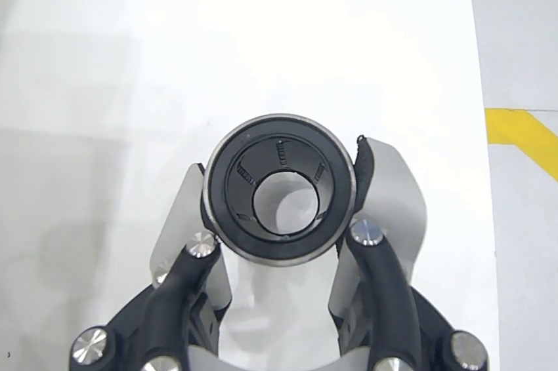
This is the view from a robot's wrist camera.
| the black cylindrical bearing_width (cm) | 4.8 |
